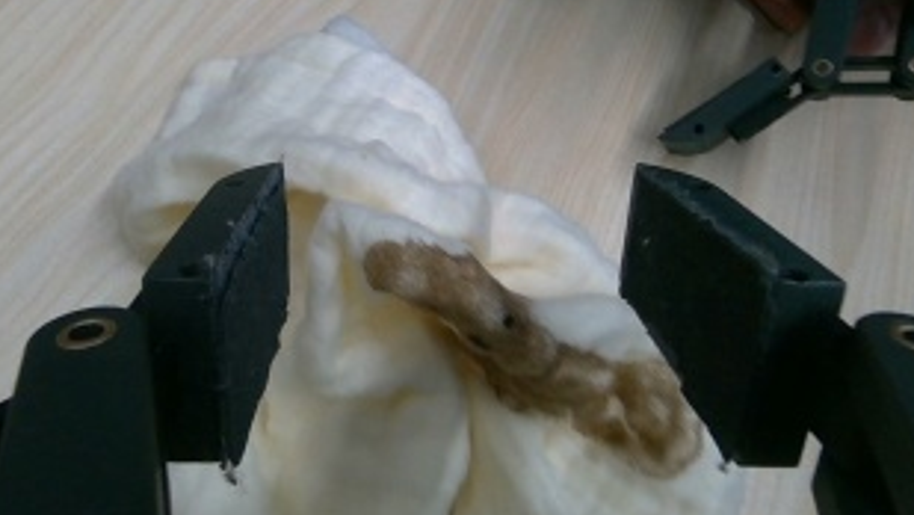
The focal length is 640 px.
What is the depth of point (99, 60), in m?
0.202
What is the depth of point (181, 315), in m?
0.067
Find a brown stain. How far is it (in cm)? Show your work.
Pixel: (622, 404)
Endpoints: (365, 261), (698, 446)
Apparent size = sqrt((698 - 365)^2 + (446 - 261)^2) = 381 px
True size ≈ 7.0 cm
Depth = focal length * true size / apparent size = 640 * 7.0 / 381 = 11.8 cm
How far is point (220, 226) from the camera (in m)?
0.079
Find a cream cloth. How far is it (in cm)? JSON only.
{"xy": [391, 445], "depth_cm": 12.8}
